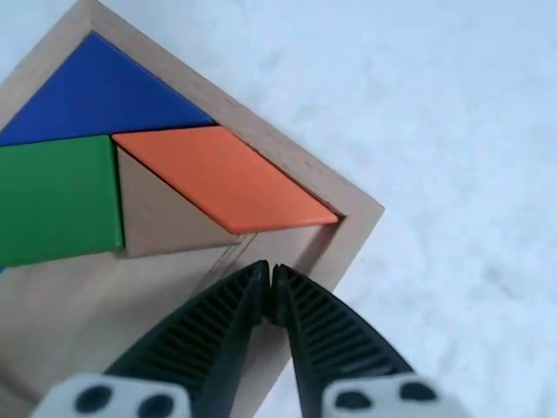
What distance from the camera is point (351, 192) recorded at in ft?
0.406

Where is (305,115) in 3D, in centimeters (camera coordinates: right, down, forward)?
(0.6, -3.2, 13.2)

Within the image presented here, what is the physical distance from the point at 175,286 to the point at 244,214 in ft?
0.100

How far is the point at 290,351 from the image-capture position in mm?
118

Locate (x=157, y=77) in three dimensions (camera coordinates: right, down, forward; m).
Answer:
(-0.040, -0.041, 0.122)

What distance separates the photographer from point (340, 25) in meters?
0.137

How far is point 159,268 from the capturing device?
12.0 cm

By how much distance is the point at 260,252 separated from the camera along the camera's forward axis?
0.124m

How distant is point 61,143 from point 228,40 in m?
0.062

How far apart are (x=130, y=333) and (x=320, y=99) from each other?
96mm

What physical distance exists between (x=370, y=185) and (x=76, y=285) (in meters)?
0.097

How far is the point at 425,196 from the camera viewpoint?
0.134 m

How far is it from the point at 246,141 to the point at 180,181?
2.4cm

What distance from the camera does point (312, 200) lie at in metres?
0.122

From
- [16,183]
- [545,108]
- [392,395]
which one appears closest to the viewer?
[392,395]

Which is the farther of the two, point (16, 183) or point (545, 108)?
point (545, 108)

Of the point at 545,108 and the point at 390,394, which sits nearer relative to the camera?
the point at 390,394

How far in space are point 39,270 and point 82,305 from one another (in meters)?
0.016

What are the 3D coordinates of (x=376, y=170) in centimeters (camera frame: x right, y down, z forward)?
(3.0, -1.3, 13.3)

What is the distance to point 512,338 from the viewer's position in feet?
0.432

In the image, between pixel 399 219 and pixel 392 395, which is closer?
pixel 392 395

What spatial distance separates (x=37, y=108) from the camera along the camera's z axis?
0.116m

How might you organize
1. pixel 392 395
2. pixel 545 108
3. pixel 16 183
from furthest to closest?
1. pixel 545 108
2. pixel 16 183
3. pixel 392 395
